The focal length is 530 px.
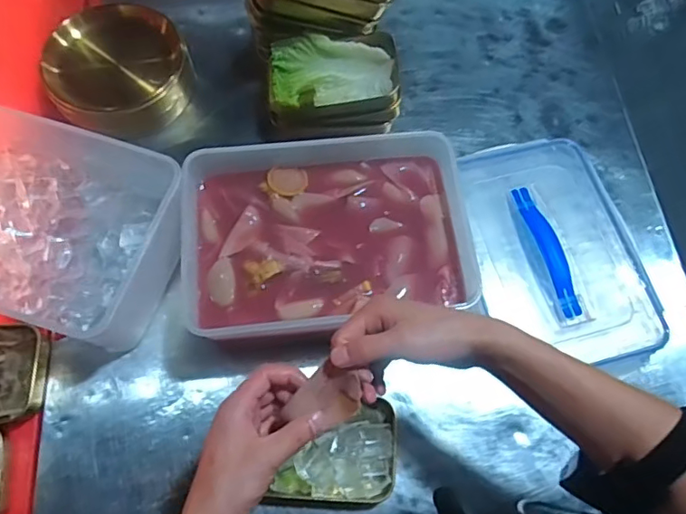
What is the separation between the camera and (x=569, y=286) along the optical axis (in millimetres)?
660

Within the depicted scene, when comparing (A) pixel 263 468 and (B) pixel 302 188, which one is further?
(B) pixel 302 188

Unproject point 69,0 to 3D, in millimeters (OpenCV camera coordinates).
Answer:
(-453, -425, 879)

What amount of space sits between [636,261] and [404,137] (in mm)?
344

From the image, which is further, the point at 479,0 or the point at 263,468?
the point at 479,0

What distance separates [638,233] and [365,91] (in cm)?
41.7

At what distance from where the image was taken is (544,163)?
73.4 cm

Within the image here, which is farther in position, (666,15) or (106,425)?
(666,15)

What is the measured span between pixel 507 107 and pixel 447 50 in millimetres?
136

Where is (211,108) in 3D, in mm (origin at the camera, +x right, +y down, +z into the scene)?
(-204, -231, 823)

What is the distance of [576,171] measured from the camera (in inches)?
28.81

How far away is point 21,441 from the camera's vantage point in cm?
59.6

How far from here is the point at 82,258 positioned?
66.1 cm

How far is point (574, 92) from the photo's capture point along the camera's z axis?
81.2 centimetres

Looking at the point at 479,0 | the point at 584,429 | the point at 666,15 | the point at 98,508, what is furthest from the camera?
the point at 666,15

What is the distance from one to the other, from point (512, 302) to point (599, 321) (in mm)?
106

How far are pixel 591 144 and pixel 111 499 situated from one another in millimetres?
781

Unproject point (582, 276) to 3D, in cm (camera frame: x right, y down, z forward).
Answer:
(30.4, 2.5, 67.5)

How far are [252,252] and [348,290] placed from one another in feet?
0.390

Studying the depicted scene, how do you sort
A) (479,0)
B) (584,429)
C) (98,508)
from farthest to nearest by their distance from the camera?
(479,0) > (98,508) > (584,429)

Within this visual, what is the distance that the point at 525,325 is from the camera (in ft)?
2.153

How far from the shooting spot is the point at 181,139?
2.658ft

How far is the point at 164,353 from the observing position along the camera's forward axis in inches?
25.17
